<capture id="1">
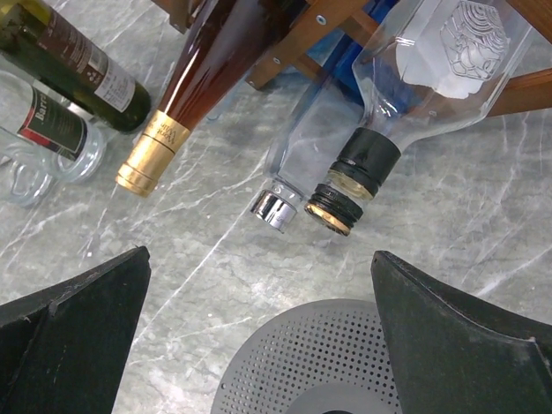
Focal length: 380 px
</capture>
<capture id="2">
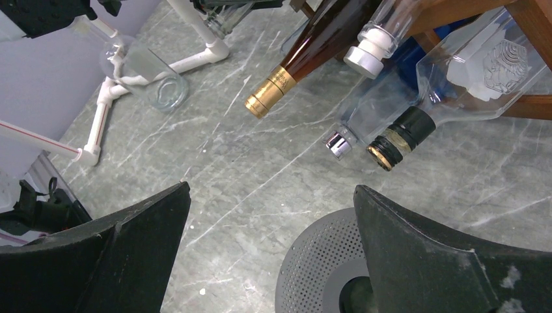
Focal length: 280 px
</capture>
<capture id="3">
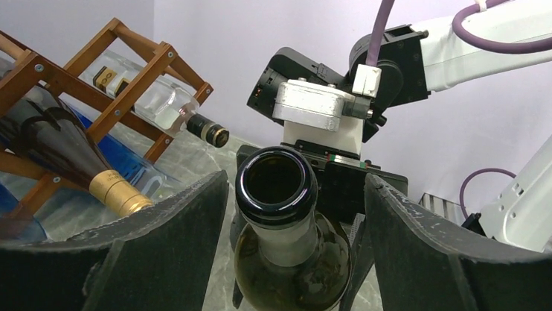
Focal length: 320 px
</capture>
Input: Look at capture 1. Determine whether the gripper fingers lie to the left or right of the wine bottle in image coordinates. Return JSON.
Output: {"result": "right"}
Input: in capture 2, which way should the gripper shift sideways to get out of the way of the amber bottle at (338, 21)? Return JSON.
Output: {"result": "left"}
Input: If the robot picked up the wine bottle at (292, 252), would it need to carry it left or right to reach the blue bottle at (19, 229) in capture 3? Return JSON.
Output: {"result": "left"}
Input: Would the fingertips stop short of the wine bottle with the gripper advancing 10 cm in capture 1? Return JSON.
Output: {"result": true}
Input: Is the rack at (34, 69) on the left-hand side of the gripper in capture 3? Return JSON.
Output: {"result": true}
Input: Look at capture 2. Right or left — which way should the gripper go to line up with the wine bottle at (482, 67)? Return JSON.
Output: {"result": "right"}
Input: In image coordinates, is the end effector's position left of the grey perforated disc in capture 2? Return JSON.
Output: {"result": true}
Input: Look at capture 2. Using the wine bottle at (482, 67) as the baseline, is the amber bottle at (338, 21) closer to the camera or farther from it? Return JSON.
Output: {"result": "farther"}
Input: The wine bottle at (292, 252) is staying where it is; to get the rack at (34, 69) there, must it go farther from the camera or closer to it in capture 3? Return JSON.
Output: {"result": "closer"}
